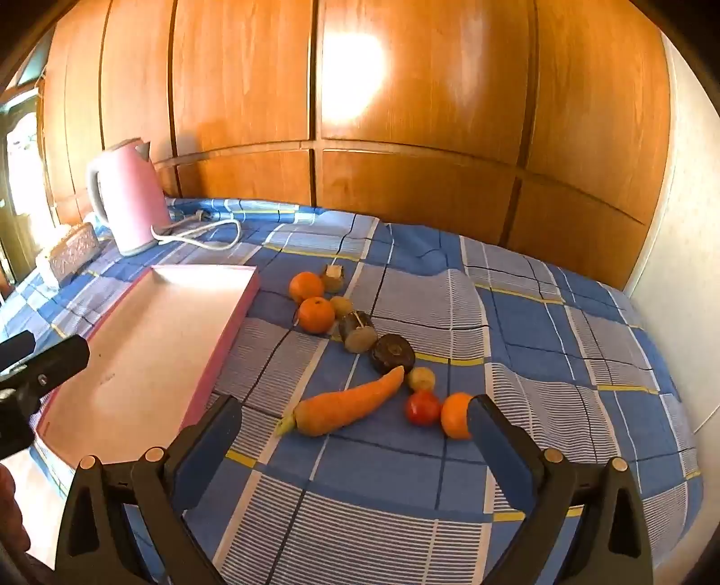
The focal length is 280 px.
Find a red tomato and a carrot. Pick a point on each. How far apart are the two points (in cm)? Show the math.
Red tomato: at (423, 407), depth ≈ 20.6 cm
Carrot: at (318, 415), depth ≈ 19.3 cm
Difference in the image plane ≈ 8.1 cm
Depth difference = 20.6 - 19.3 = 1.3 cm
Total distance = √(difference in the image plane² + depth difference²) = √(8.1² + 1.3²) = 8.2 cm
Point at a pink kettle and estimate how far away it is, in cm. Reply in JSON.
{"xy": [136, 208], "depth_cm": 39.5}
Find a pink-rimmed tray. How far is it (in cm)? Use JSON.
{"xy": [161, 344], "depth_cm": 25.7}
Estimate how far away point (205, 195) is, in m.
0.55
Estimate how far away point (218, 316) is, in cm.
29.9
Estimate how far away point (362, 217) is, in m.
0.48
